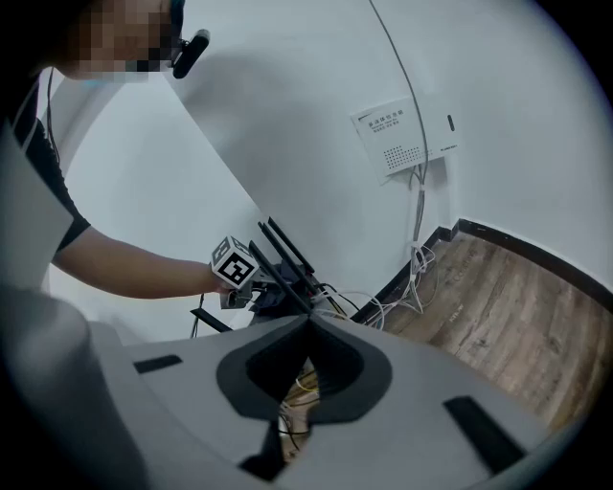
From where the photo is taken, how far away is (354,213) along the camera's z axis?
422 mm

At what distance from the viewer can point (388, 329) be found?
52.2cm

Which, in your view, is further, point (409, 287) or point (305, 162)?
point (409, 287)

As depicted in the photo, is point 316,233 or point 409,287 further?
point 409,287

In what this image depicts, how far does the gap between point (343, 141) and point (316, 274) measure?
391 millimetres

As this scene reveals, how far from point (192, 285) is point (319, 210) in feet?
1.137

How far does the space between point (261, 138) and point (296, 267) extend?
0.978ft

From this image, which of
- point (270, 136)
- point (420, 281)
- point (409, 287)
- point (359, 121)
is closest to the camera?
point (270, 136)

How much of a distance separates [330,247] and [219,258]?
0.976 feet

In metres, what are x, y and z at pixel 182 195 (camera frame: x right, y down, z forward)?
(-0.366, -0.141, 0.327)

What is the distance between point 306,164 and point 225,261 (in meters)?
0.282

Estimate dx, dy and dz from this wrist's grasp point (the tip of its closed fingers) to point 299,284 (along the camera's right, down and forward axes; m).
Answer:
(-0.018, 0.052, 0.258)

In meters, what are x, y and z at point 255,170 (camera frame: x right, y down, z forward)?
(-0.121, -0.165, 0.293)

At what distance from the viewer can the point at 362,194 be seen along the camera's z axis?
0.409 meters

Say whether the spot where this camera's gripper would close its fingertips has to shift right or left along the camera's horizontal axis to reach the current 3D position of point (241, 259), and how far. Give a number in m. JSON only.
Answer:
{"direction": "left", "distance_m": 0.119}

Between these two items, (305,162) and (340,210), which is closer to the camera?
(305,162)

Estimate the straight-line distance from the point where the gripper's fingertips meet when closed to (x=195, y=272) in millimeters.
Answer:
270

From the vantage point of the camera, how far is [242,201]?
0.387 metres

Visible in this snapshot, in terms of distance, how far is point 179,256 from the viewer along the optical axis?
37.3cm

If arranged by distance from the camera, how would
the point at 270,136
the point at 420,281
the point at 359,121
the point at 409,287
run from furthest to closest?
1. the point at 420,281
2. the point at 409,287
3. the point at 359,121
4. the point at 270,136

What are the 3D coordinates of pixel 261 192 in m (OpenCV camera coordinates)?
(-0.111, -0.119, 0.313)

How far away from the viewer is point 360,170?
0.381m

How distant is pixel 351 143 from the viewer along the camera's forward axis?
342 mm

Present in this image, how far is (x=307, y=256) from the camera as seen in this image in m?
0.411

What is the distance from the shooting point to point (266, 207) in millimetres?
329

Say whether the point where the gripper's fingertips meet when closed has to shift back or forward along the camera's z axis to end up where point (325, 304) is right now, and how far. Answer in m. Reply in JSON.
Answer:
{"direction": "forward", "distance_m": 0.226}

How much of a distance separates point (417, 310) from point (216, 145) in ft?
2.852
